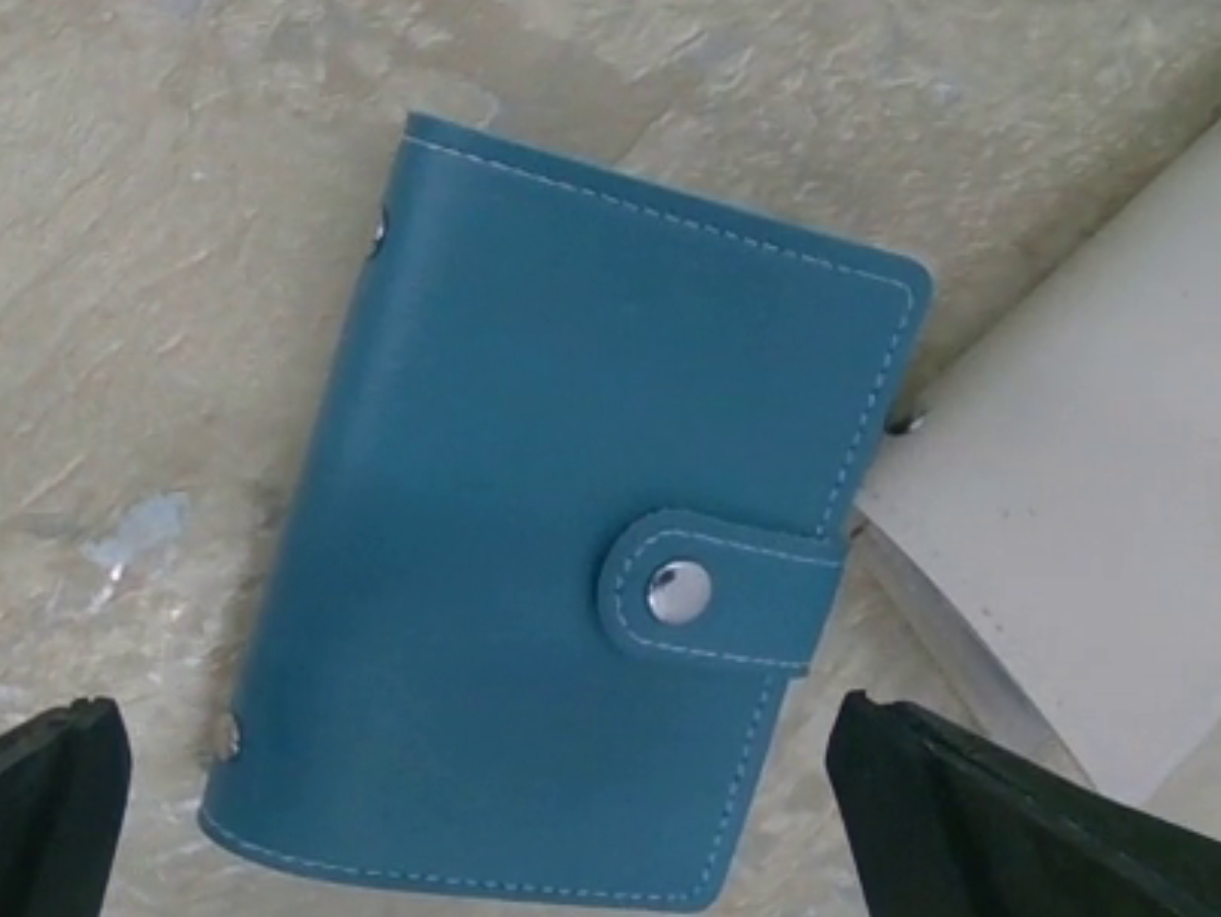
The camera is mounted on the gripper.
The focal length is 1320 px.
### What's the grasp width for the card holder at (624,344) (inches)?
3.1

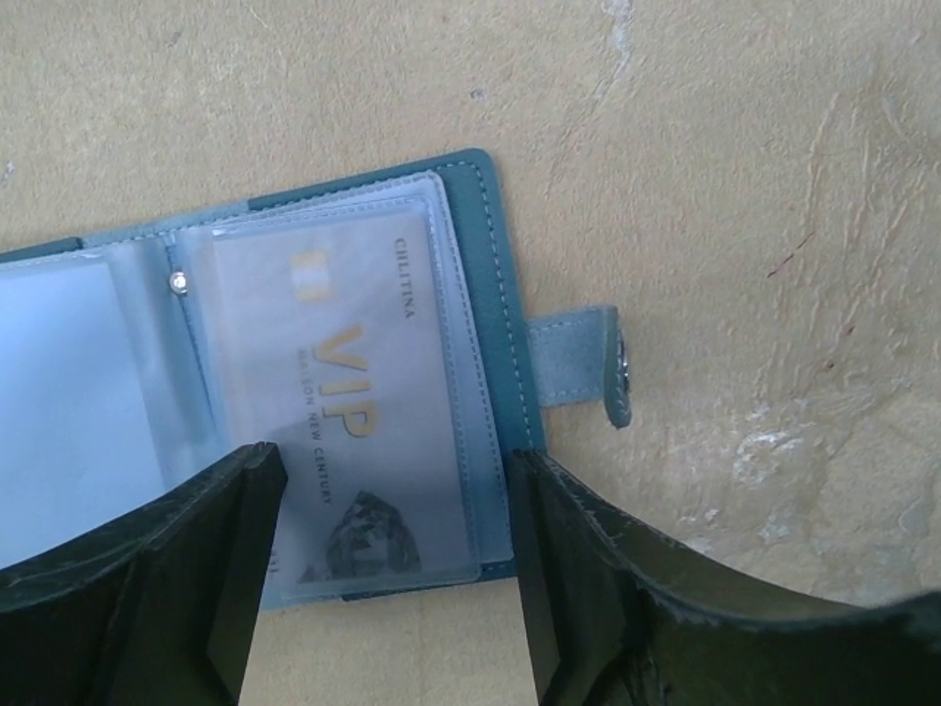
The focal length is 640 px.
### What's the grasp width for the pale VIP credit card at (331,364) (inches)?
2.1

